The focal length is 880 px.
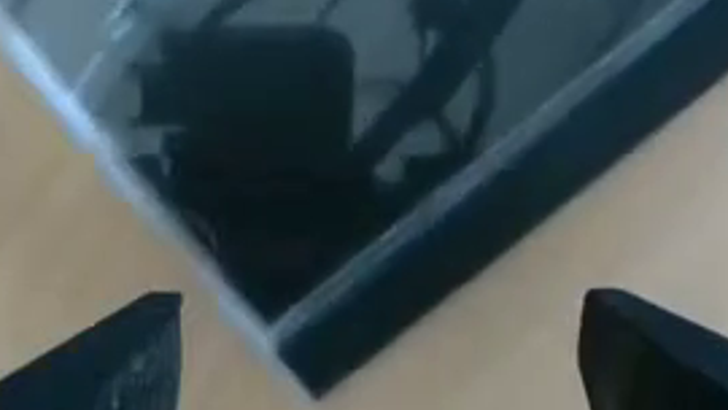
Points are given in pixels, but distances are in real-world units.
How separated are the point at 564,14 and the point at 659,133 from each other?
0.093 ft

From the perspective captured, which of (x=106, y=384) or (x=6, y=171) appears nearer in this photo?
(x=106, y=384)

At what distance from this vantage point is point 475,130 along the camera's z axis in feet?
0.517

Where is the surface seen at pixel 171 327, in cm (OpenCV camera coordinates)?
(-2.2, 1.4, 9.8)

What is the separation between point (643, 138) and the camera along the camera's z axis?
0.531 ft

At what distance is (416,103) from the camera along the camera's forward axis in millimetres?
156

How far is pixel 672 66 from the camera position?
161 millimetres

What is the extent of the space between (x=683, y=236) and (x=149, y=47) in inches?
4.05

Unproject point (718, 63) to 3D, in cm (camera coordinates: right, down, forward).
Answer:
(6.3, -2.6, 16.3)

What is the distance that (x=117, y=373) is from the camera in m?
0.079

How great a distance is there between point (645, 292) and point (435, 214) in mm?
43

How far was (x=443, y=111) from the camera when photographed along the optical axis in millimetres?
156

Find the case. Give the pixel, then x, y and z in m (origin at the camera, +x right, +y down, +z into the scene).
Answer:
[308, 352], at (-0.010, 0.026, 0.158)

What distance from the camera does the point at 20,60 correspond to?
14.5cm

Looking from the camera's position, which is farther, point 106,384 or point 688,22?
point 688,22

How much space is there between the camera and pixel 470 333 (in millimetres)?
164

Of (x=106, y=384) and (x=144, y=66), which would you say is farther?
(x=144, y=66)

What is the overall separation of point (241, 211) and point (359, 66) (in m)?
0.033
